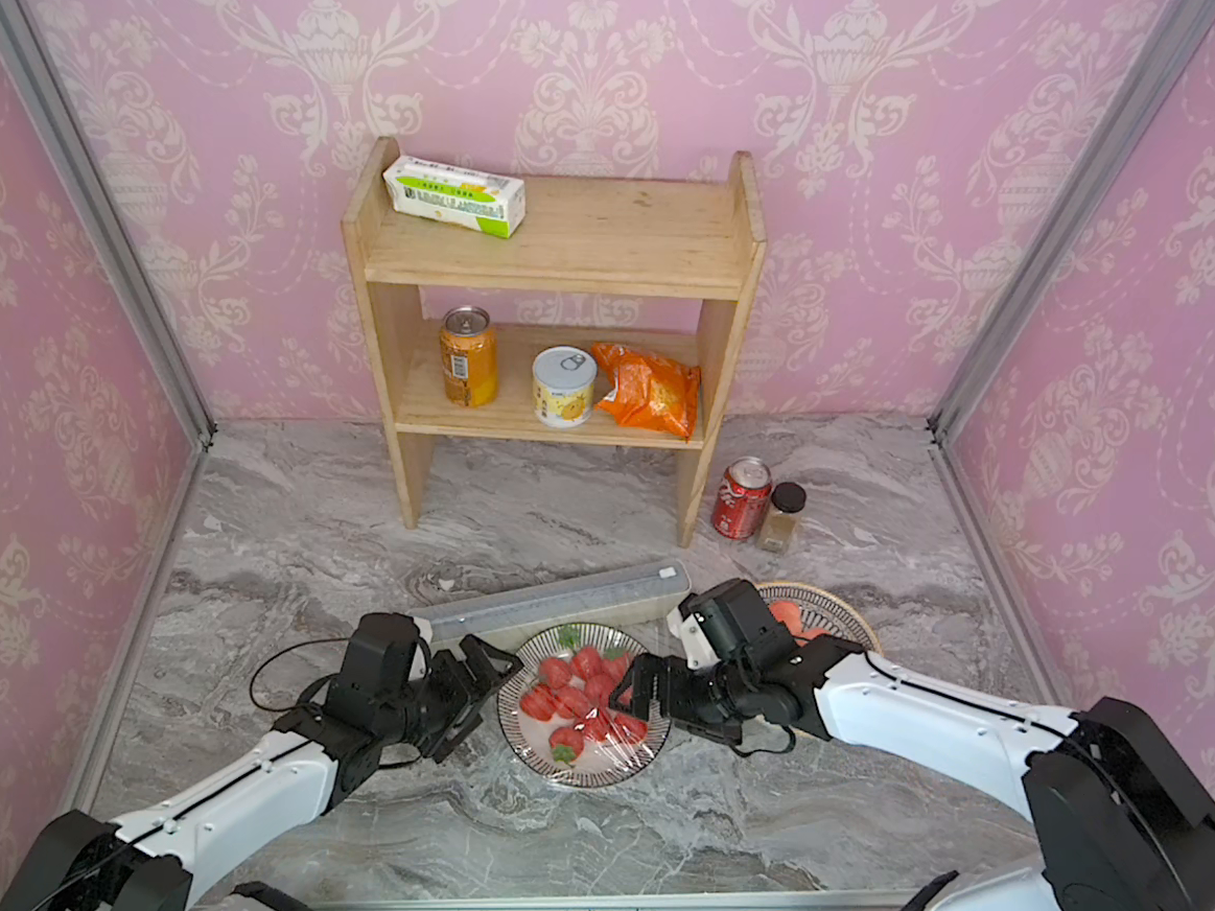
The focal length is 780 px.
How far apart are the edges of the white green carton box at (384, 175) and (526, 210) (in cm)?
15.5
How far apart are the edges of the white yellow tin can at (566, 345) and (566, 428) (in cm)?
9.9
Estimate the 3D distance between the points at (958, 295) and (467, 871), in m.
0.985
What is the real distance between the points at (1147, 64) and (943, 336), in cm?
38.9
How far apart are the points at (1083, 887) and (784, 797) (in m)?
0.430
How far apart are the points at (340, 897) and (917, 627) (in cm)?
76.6
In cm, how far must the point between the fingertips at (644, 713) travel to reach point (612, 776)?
7.9
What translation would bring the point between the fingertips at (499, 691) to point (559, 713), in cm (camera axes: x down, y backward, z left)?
3.4, -3.3, -6.8
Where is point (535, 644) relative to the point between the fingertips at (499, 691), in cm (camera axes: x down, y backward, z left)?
-3.8, -8.0, -4.0
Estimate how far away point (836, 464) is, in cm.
118.7
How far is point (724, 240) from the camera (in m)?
0.805
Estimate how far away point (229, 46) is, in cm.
83.9
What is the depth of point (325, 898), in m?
0.805
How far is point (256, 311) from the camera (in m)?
1.100
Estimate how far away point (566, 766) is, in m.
0.839
